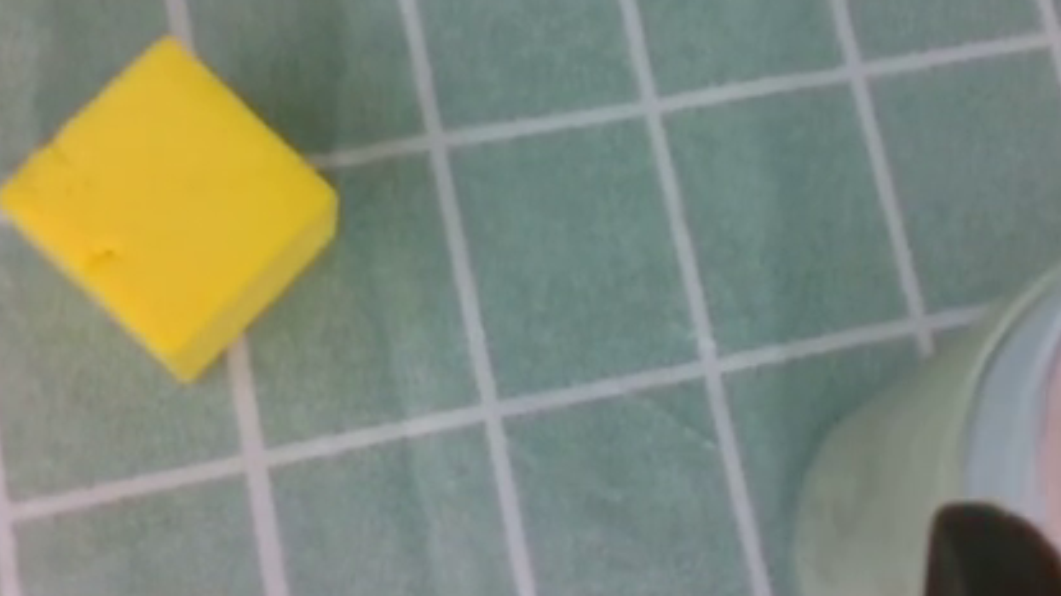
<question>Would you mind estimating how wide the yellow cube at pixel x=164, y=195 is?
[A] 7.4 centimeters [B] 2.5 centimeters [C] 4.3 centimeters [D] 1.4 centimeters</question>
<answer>[C] 4.3 centimeters</answer>
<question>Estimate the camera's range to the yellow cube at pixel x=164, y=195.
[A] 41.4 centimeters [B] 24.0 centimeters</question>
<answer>[B] 24.0 centimeters</answer>
